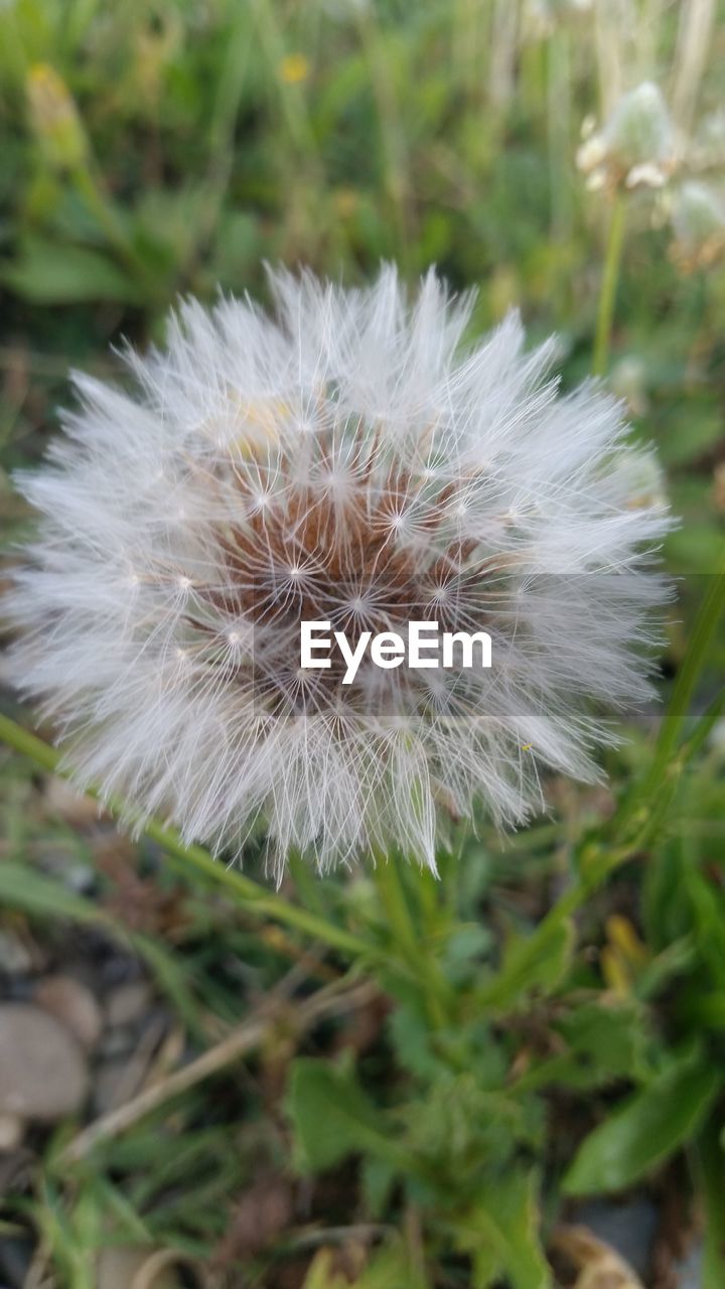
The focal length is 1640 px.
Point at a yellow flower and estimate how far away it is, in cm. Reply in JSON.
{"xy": [55, 118], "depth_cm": 26.8}
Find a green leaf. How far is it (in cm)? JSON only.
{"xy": [645, 1128], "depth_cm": 21.2}
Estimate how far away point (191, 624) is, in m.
0.176
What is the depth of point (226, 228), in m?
0.304
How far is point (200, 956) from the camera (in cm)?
23.9
